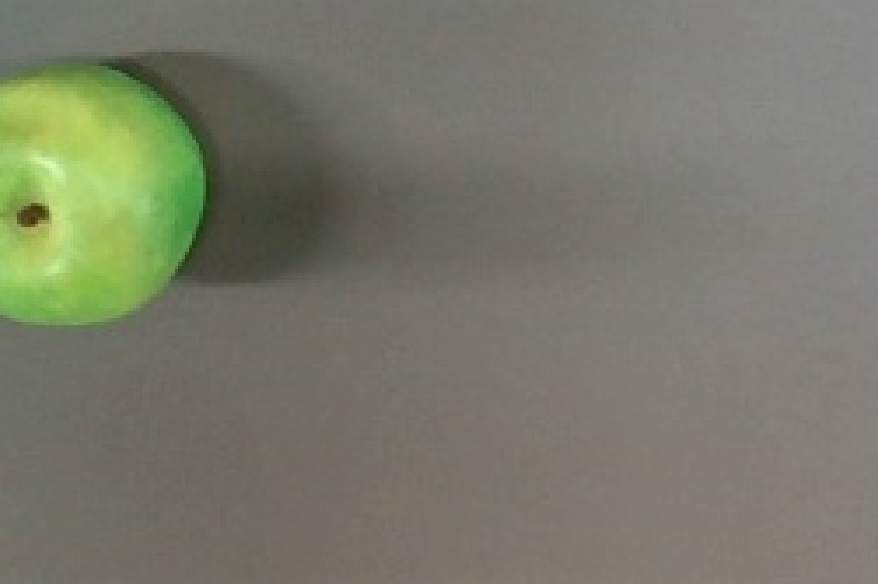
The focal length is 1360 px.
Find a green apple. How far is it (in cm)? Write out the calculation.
Location: (61, 183)
Opposite edges: (62, 64), (62, 323)
Size in the image = 323 - 64 = 259 px
Real size ≈ 7.8 cm
Distance from the camera = focal length * real size / size in the image = 1360 * 7.8 / 259 = 41.0 cm
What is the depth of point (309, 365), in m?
0.492
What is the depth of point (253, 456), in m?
0.507
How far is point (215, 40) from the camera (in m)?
0.445
